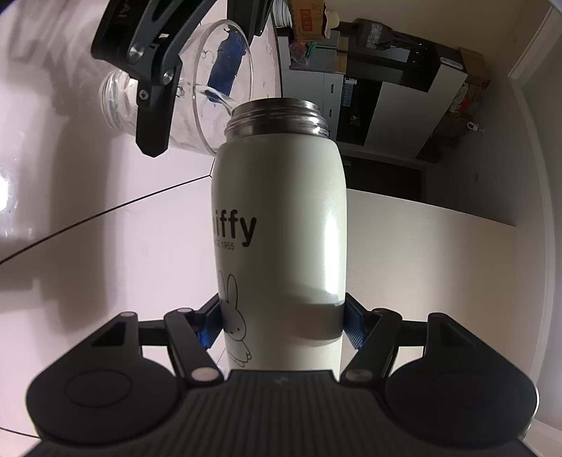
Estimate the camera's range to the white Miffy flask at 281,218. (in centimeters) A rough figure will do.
Around 10 cm.
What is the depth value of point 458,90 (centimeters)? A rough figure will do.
Around 168 cm.
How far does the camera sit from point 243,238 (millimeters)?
Around 102 mm.
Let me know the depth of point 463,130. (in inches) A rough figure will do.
Around 83 in.
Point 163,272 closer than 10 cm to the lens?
No.
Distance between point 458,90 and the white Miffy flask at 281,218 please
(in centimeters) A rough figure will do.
Around 260 cm.
